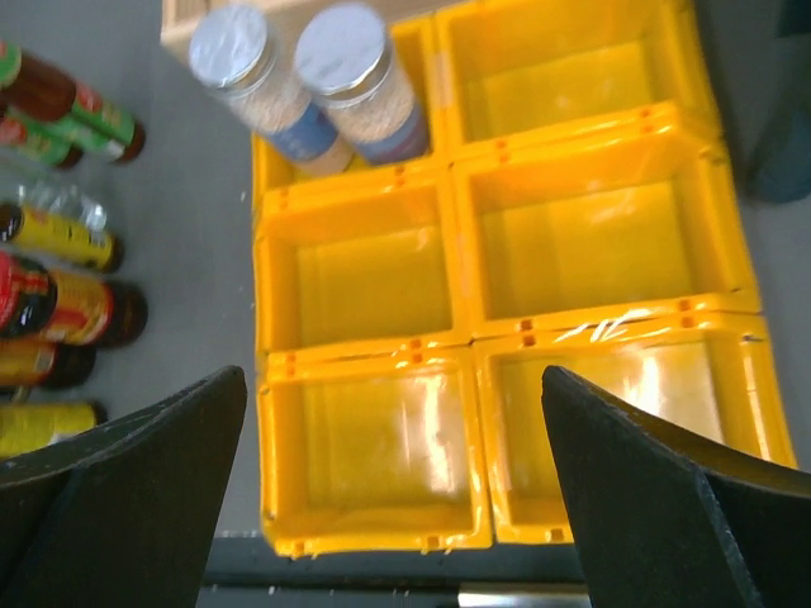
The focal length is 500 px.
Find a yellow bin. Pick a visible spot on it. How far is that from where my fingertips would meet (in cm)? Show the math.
Where the fingertips would meet: at (393, 375), depth: about 14.9 cm
Yellow bin: at (373, 459), depth: about 39.0 cm
Forward = object depth - fingertip depth = 39.0 - 14.9 = 24.1 cm
Right of the fingertips: about -2.2 cm
Down from the fingertips: about 9.9 cm
Distance = sqrt(forward^2 + right^2 + down^2) = sqrt(24.1^2 + (-2.2)^2 + 9.9^2) = 26.1 cm
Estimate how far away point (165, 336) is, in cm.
46.3
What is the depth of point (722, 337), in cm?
31.5
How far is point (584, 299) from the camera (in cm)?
36.7
